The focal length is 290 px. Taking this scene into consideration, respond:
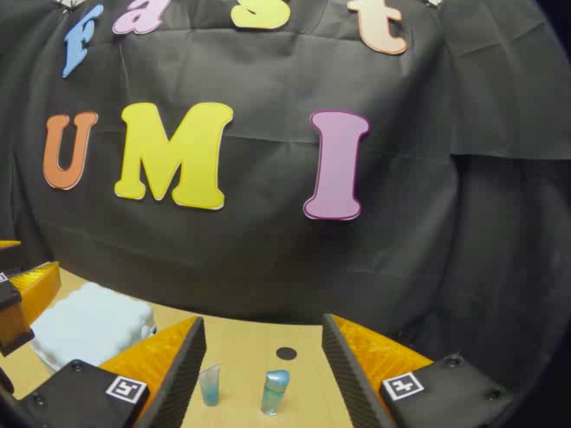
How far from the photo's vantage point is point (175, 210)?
28.04 inches

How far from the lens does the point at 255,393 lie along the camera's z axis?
468mm

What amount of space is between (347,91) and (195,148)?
46.0 centimetres

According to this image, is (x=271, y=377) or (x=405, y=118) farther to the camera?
(x=405, y=118)

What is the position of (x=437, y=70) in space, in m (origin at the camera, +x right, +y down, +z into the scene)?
(0.539, -0.542, 0.702)

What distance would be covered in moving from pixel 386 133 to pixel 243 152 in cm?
39.8

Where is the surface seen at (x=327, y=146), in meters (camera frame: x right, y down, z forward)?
(0.107, -0.190, 0.661)

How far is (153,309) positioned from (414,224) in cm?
85.4

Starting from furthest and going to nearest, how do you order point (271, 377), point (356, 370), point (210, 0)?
1. point (210, 0)
2. point (271, 377)
3. point (356, 370)

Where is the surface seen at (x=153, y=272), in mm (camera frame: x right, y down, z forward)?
(-396, 209, 744)

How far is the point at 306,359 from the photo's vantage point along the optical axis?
0.61 metres

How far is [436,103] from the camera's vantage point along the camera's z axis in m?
0.72

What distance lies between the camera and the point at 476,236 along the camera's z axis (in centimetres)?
69.7

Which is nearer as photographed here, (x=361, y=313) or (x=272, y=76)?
(x=272, y=76)

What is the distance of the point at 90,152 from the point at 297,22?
2.703ft

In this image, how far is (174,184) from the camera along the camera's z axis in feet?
2.31

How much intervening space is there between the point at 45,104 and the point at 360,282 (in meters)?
1.37

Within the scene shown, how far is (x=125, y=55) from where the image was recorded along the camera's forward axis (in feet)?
2.14

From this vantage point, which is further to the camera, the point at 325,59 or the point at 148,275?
the point at 148,275

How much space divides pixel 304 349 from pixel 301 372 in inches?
3.92

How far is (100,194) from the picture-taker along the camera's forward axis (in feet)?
2.38

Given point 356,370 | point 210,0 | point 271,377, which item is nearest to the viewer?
point 356,370

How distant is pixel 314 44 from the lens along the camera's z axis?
66.2cm
